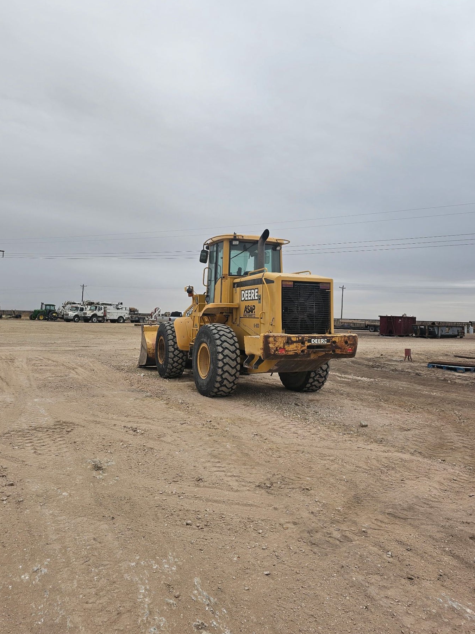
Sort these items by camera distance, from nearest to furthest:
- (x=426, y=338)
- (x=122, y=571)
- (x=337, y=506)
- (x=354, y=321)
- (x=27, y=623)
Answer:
(x=27, y=623) → (x=122, y=571) → (x=337, y=506) → (x=426, y=338) → (x=354, y=321)

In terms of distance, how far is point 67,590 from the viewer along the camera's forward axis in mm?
2661

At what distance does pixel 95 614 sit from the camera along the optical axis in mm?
2484

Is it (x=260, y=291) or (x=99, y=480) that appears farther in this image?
(x=260, y=291)

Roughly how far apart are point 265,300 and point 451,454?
12.7ft

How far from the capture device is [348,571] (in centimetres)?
295

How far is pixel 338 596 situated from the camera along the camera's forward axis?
106 inches

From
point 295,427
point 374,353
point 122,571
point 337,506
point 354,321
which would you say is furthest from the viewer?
point 354,321

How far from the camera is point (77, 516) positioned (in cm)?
358

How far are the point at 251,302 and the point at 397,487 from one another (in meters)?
4.83

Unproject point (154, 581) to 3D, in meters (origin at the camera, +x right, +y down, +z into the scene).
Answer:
(-0.52, 1.65, 2.77)

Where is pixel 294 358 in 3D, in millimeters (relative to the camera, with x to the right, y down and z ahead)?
(988, 719, 7678)

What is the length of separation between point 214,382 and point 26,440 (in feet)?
11.8

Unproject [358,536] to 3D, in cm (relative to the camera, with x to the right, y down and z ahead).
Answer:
(93, 169, 340)

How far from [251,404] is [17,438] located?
3864 millimetres

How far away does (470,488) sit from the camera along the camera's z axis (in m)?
4.44

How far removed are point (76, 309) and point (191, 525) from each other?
174ft

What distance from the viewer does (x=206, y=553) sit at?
3.11m

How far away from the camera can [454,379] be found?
12667 mm

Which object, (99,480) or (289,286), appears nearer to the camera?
(99,480)

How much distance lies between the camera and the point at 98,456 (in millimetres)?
4994

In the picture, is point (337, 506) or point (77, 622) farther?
point (337, 506)

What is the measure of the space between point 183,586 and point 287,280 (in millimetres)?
5879
